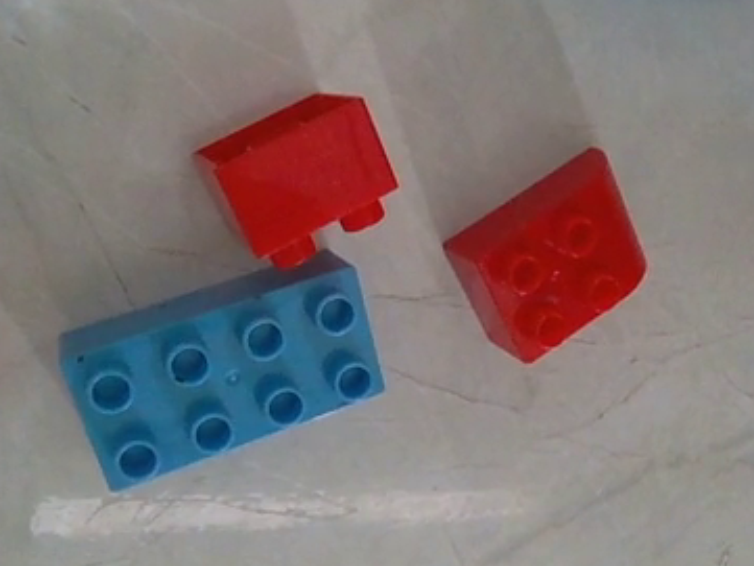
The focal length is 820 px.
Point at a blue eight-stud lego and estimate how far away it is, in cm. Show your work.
Location: (224, 368)
Edge pixels: (198, 290), (248, 440)
Apparent span = sqrt((248 - 198)^2 + (440 - 290)^2) = 158 px
Physical span ≈ 3.4 cm
Depth = focal length * physical span / apparent span = 820 * 3.4 / 158 = 17.6 cm
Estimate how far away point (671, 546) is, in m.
0.26
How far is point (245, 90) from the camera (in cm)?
17.6
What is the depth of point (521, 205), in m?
0.20
